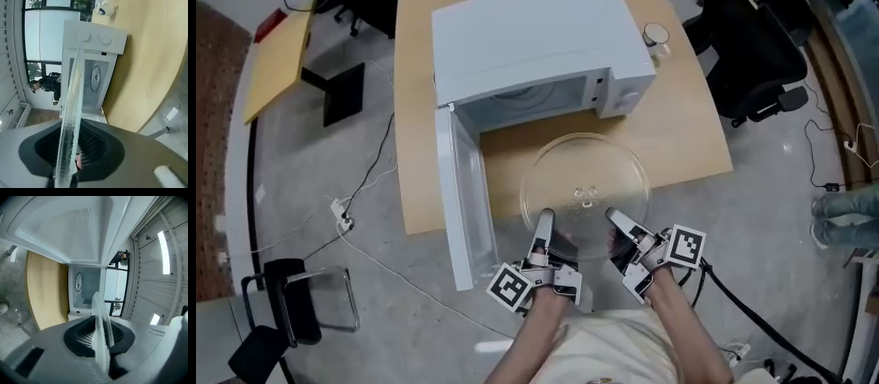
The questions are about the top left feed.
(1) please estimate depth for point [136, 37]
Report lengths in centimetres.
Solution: 23.4 cm
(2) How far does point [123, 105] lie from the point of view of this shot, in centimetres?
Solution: 33.6 cm
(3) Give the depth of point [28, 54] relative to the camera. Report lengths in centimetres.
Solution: 195.4 cm
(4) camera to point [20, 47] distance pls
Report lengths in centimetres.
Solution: 167.6 cm
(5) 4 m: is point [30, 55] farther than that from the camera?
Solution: no
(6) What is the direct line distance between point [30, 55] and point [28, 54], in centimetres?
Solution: 9.8 cm
